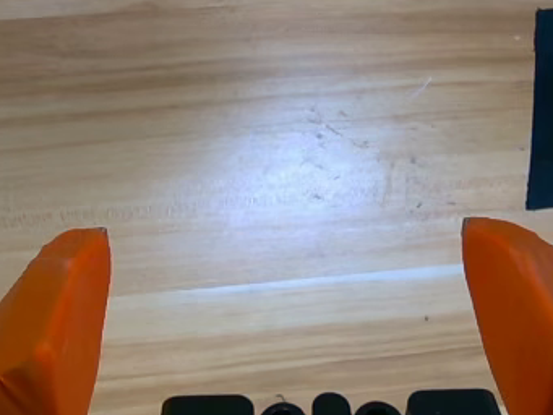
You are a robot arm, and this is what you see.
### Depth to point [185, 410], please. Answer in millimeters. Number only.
80

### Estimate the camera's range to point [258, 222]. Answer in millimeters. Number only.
327

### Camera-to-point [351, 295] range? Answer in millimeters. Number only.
345

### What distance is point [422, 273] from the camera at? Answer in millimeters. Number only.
348

